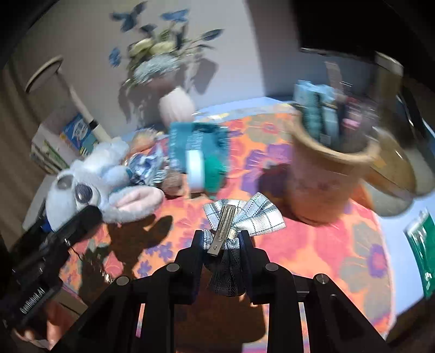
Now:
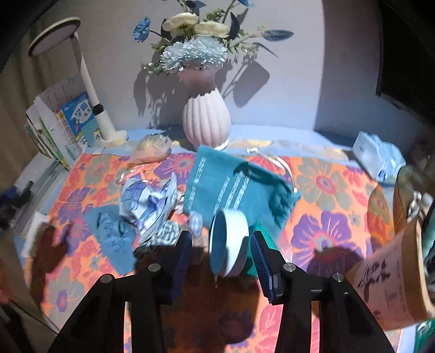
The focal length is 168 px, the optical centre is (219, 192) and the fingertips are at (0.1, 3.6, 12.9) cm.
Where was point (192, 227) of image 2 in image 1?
[172, 165]
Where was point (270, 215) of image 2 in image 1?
[217, 149]
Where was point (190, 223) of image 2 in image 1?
[171, 163]
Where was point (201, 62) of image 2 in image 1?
[161, 72]
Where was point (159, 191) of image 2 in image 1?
[151, 155]
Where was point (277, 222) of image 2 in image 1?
[222, 151]
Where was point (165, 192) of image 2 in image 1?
[155, 155]
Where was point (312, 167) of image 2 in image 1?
[259, 120]
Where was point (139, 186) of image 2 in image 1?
[138, 157]
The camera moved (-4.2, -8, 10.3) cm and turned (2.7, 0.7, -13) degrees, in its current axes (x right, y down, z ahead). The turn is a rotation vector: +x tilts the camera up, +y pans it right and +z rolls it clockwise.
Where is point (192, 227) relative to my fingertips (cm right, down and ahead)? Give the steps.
Same point in image 1: (172, 165)
Lens distortion: small
Corrected for the turn = (172, 165) rotated by (-2.7, -0.7, 13) degrees = (177, 163)
Parallax in y = 163 - 227 = -64 px
Pixels from centre = 163 - 192 = -29 px
Depth = (focal length * move down - pixels from centre * move ahead) / parallax = (168 * (-8) - (-29) * 10.3) / (-64) = (-1344 - (-298.7)) / (-64) = -1045.3 / (-64) = 16.3 cm
Right of the camera = (x - centre x) * depth / focal length = (192 - 219) * 16.3 / 168 = -2.6 cm
Down from the camera = (y - centre y) * depth / focal length = (227 - 192) * 16.3 / 168 = 3.4 cm
Offset = (right, down, depth) - fingertips = (-2.6, 3.4, 16.3) - (0.1, 3.6, 12.9) = (-2.7, -0.2, 3.4) cm
Would the fingertips close on that exact spot? no
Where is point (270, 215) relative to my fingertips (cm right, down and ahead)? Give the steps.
Same point in image 1: (217, 149)
Lens distortion: small
Corrected for the turn = (217, 149) rotated by (-2.7, -0.7, 13) degrees = (224, 158)
Parallax in y = 158 - 215 = -57 px
Pixels from centre = 158 - 192 = -34 px
Depth = (focal length * move down - pixels from centre * move ahead) / parallax = (168 * (-8) - (-34) * 10.3) / (-57) = (-1344 - (-350.2)) / (-57) = -993.8 / (-57) = 17.4 cm
Right of the camera ~ 5.5 cm
Down from the camera ~ 2.5 cm
Offset = (right, down, depth) - fingertips = (5.5, 2.5, 17.4) - (0.1, 3.6, 12.9) = (5.4, -1.1, 4.5) cm
Would the fingertips close on that exact spot? no
